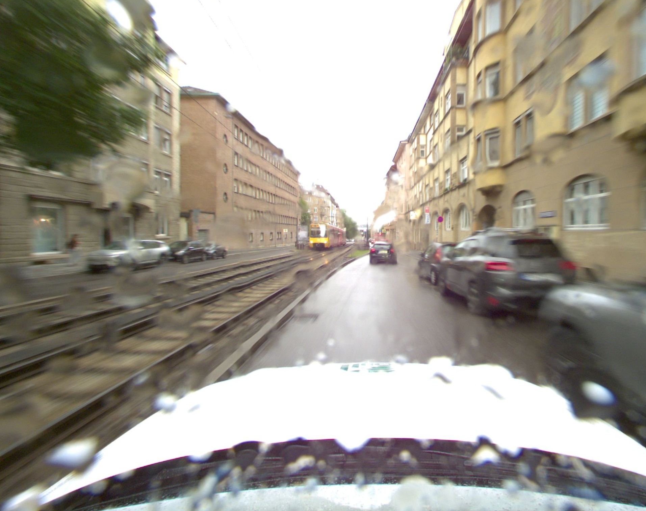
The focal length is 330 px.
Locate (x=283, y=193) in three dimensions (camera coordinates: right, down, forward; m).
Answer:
(-7.29, -12.14, 65.25)

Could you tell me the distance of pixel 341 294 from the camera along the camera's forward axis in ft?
30.0

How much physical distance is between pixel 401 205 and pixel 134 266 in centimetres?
4675

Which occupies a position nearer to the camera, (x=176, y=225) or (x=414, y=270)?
(x=414, y=270)

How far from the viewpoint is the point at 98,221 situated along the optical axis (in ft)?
71.1

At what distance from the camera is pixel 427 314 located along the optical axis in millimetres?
6595

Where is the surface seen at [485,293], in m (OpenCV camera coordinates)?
(2.97, 0.68, 5.66)

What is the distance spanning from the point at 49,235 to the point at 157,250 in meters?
5.56

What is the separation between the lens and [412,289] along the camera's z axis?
391 inches

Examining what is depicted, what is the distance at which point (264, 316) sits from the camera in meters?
6.95

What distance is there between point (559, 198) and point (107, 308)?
13871 mm

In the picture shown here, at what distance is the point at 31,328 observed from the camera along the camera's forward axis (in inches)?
271

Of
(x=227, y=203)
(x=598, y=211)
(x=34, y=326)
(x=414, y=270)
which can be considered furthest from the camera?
(x=227, y=203)

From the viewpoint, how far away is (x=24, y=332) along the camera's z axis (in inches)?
265

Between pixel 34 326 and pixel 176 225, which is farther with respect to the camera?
pixel 176 225

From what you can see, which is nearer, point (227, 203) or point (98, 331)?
point (98, 331)

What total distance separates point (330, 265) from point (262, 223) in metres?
34.3

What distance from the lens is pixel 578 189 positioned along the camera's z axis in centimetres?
954

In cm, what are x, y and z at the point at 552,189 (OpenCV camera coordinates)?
(834, -236, 1083)

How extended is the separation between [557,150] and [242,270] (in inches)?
592

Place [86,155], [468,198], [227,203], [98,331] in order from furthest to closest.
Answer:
1. [227,203]
2. [468,198]
3. [86,155]
4. [98,331]

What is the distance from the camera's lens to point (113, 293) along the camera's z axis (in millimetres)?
10423

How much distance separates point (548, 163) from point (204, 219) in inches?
1225
